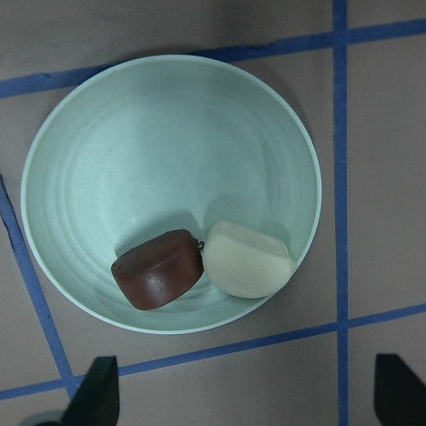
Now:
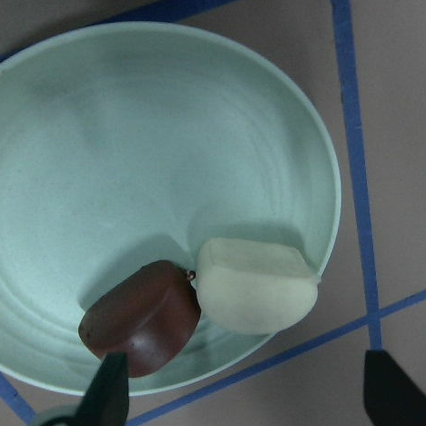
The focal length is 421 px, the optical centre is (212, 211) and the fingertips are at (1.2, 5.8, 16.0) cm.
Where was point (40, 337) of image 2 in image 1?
[81, 268]
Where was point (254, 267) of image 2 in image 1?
[248, 242]
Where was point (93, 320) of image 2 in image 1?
[123, 260]
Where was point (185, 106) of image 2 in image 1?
[220, 120]
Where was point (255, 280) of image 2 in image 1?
[247, 251]
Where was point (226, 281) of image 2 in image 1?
[225, 247]
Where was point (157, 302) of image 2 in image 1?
[172, 254]
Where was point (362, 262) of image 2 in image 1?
[337, 273]
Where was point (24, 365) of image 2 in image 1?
[67, 284]
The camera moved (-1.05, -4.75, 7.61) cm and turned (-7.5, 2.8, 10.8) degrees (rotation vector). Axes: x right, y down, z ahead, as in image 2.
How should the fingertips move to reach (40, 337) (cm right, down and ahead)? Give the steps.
In image 1: (81, 268)
Lens distortion: small
Corrected for the turn = (81, 268) rotated by (7.5, -2.8, -10.8) degrees = (68, 239)
Shift in y = 239 - 337 = -98 px
Pixels from centre = 239 - 211 = 28 px
Depth = (focal length * move down - pixels from centre * move ahead) / shift = (421 * (-4.75) - 28 * 7.61) / (-98) = (-1999.75 - 213.08) / (-98) = -2212.83 / (-98) = 22.6 cm
Right of the camera = (x - centre x) * depth / focal length = (40 - 212) * 22.6 / 421 = -9.2 cm
Down from the camera = (y - centre y) * depth / focal length = (337 - 211) * 22.6 / 421 = 6.8 cm
From the fingertips = (right, down, depth) - fingertips = (-9.2, 6.8, 22.6) - (1.2, 5.8, 16.0) = (-10.4, 1.0, 6.6) cm
Is that point where the fingertips would close? no
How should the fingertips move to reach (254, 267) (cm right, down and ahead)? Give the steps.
In image 1: (248, 242)
Lens distortion: small
Corrected for the turn = (248, 242) rotated by (7.5, -2.8, -10.8) degrees = (227, 182)
Shift in y = 182 - 267 = -85 px
Pixels from centre = 182 - 211 = -29 px
Depth = (focal length * move down - pixels from centre * move ahead) / shift = (421 * (-4.75) - (-29) * 7.61) / (-85) = (-1999.75 - (-220.69)) / (-85) = -1779.06 / (-85) = 20.9 cm
Right of the camera = (x - centre x) * depth / focal length = (254 - 212) * 20.9 / 421 = 2.1 cm
Down from the camera = (y - centre y) * depth / focal length = (267 - 211) * 20.9 / 421 = 2.8 cm
From the fingertips = (right, down, depth) - fingertips = (2.1, 2.8, 20.9) - (1.2, 5.8, 16.0) = (0.9, -3.0, 4.9) cm
Is that point where the fingertips would close? no
